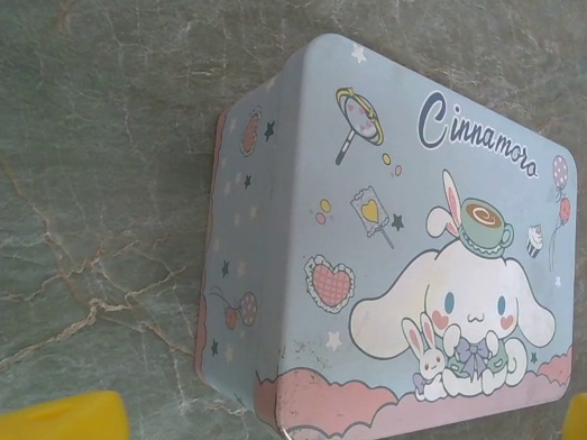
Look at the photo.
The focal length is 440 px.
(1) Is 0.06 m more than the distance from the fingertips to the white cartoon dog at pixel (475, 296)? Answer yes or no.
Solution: No.
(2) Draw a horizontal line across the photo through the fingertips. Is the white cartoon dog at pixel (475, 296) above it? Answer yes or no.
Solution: Yes.
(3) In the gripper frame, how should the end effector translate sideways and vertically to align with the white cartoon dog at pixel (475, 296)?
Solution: 0.052 m to the right / 0.022 m down.
